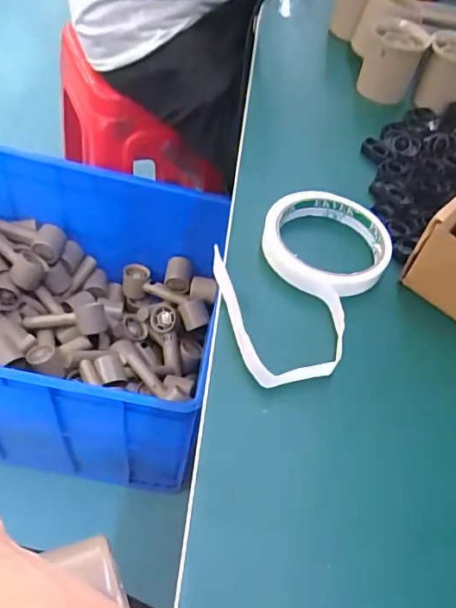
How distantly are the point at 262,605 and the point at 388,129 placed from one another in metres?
0.416

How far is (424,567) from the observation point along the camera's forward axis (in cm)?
24.0

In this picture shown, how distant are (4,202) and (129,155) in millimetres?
266

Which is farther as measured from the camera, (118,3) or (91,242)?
(91,242)

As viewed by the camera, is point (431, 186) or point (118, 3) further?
point (118, 3)

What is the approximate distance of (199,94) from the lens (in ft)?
2.945

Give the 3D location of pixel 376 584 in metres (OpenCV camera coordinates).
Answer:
(0.076, 0.142, 0.233)

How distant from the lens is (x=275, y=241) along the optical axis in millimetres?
372

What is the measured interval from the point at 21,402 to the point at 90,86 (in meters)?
0.591

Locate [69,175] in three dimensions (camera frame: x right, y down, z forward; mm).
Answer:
(-291, -226, 1007)

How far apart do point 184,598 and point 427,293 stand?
0.258 metres

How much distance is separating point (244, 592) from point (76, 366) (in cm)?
77.1

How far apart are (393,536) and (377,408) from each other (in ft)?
0.276

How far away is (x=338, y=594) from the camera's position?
23.0 centimetres

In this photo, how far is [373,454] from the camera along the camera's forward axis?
0.289 metres

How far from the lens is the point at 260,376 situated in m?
0.299

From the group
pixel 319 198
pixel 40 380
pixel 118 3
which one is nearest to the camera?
pixel 319 198

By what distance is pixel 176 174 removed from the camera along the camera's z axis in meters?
1.260

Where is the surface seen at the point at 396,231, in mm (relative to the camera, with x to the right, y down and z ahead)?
(131, -53, 404)

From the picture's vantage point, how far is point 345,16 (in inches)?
23.47

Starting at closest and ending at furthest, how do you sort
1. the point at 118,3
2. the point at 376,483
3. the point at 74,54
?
1. the point at 376,483
2. the point at 118,3
3. the point at 74,54

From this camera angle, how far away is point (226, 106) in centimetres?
87.2

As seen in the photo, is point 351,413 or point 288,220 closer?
point 351,413
